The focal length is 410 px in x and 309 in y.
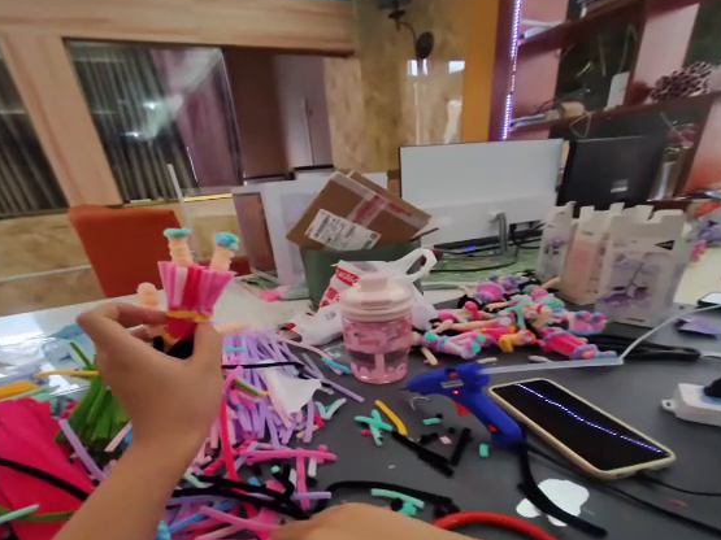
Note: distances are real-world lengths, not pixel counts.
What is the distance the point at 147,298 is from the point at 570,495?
0.398 metres

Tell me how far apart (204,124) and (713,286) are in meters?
5.020

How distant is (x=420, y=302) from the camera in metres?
0.688

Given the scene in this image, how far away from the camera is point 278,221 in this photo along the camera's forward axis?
1023 mm

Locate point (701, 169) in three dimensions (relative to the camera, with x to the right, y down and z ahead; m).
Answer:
(1.286, -0.487, 1.825)

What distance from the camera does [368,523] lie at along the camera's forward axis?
0.190 metres

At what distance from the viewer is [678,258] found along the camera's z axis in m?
0.661

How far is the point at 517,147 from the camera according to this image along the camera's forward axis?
1350mm

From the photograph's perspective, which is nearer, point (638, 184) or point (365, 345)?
point (365, 345)

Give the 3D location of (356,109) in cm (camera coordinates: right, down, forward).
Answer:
(-5.6, -147.2, 322.0)

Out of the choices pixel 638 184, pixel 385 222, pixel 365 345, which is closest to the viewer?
pixel 365 345

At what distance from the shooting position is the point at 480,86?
2.473 meters

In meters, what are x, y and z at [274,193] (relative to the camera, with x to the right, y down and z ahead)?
(-0.211, -0.238, 1.017)

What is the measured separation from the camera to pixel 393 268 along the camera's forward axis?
69.6 centimetres

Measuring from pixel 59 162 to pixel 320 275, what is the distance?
2.394 metres

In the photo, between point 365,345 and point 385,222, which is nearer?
point 365,345

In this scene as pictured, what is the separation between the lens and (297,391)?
0.454 m

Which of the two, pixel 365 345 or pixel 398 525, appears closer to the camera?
pixel 398 525

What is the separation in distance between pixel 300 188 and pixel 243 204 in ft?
0.886

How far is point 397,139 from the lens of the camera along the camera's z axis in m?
3.083

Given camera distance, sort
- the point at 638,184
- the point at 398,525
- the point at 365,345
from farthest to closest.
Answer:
the point at 638,184 → the point at 365,345 → the point at 398,525

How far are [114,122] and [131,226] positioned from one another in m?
1.831

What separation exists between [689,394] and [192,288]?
0.516 meters
